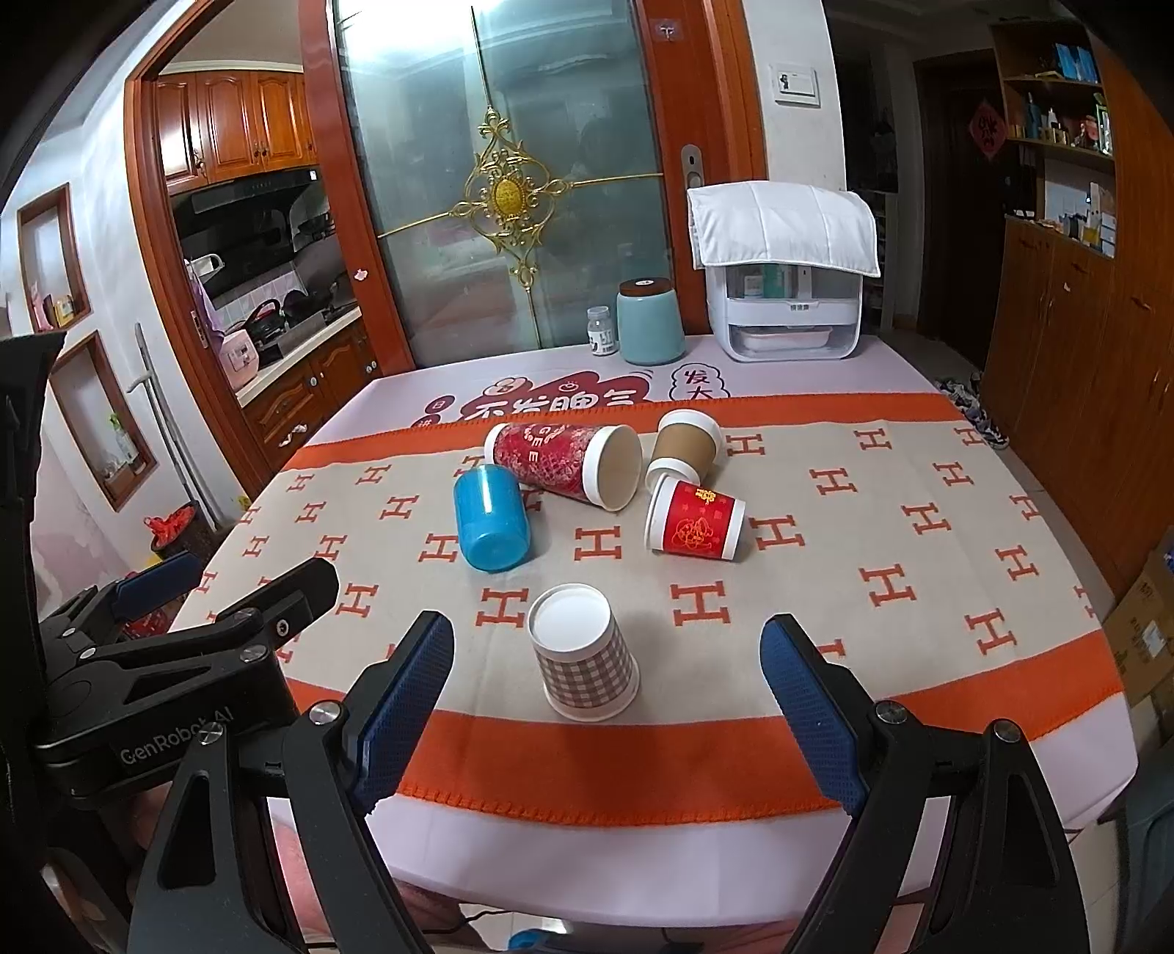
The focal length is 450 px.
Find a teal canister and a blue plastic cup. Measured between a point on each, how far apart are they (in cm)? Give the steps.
Teal canister: pixel (649, 323), depth ≈ 69.9 cm
Blue plastic cup: pixel (489, 519), depth ≈ 40.9 cm
Gap across the image ≈ 35.8 cm
Depth gap = 69.9 − 40.9 = 29.0 cm
Distance = √(gap across the image² + depth gap²) = √(35.8² + 29.0²) = 46.1 cm
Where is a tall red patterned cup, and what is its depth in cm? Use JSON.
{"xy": [565, 463], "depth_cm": 44.3}
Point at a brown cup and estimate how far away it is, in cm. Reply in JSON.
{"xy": [682, 448], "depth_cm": 44.8}
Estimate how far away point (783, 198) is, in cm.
53.7
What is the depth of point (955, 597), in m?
0.315
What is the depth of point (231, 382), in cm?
119.5
